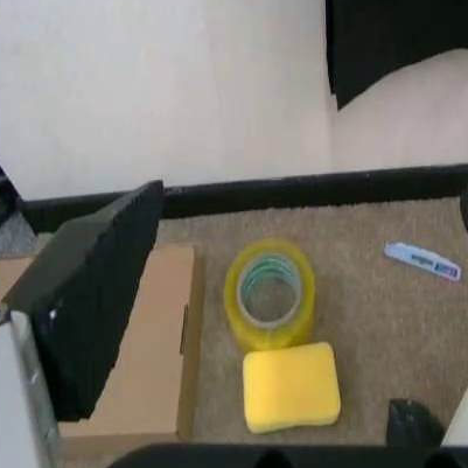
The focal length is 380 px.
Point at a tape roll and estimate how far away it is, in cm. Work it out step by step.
Location: (277, 259)
Endpoints: (224, 295), (314, 295)
Span in pixels = 314 - 224 = 90 px
Actual span ≈ 11.9 cm
Distance = focal length · actual span / span in pixels = 380 · 11.9 / 90 = 50.2 cm
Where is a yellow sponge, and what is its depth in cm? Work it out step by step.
Location: (290, 384)
Endpoints: (244, 394), (337, 381)
Span in pixels = √((337 - 244)² + (394 - 381)²) = 94 px
Actual span ≈ 11.1 cm
Distance = focal length · actual span / span in pixels = 380 · 11.1 / 94 = 44.9 cm
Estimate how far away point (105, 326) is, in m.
0.091
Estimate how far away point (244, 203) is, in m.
0.604
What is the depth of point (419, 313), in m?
0.519
